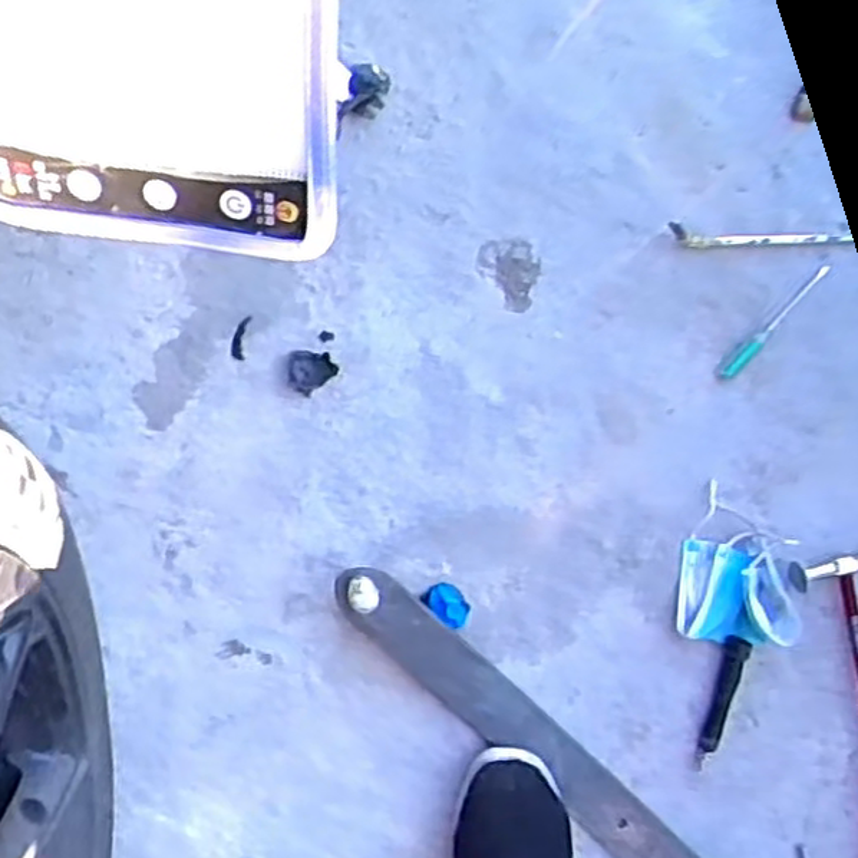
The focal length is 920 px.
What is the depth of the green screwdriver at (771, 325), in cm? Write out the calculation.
Edge pixels: (828, 265), (719, 379)
Actual span across the line of sight: about 13.4 cm
Span in the image = sqrt((828 - 719)^2 + (379 - 265)^2) = 158 px
Depth = focal length * actual span / span in the image = 920 * 13.4 / 158 = 78.0 cm
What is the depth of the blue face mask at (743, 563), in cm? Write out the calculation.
Edge pixels: (714, 480), (715, 643)
Actual span across the line of sight: about 13.6 cm
Span in the image = sqrt((715 - 714)^2 + (643 - 480)^2) = 163 px
Depth = focal length * actual span / span in the image = 920 * 13.6 / 163 = 76.8 cm
